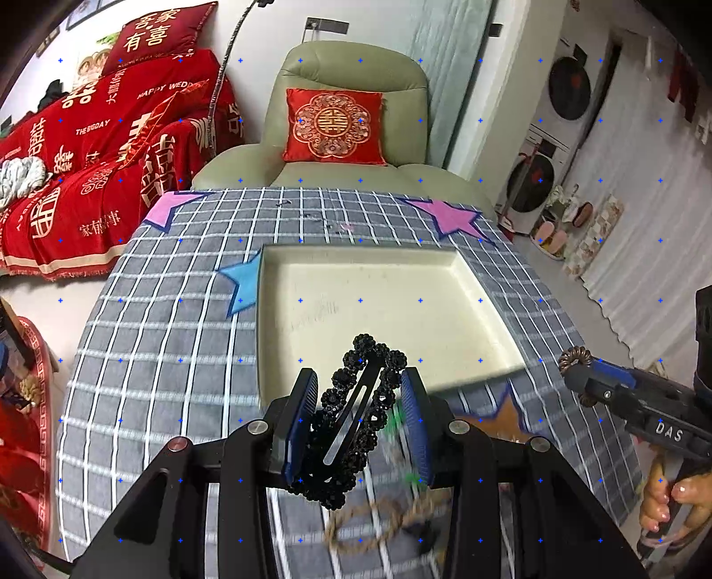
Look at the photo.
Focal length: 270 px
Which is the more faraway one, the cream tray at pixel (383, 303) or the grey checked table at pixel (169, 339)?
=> The cream tray
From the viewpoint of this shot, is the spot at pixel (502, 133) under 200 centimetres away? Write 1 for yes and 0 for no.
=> 1
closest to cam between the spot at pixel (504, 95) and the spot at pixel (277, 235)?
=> The spot at pixel (277, 235)
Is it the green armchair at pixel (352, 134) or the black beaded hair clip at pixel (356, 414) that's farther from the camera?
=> The green armchair
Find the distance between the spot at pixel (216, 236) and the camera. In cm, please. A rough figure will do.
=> 37 centimetres
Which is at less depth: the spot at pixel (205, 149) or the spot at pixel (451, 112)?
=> The spot at pixel (205, 149)
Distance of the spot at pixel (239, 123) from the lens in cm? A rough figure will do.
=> 116 centimetres
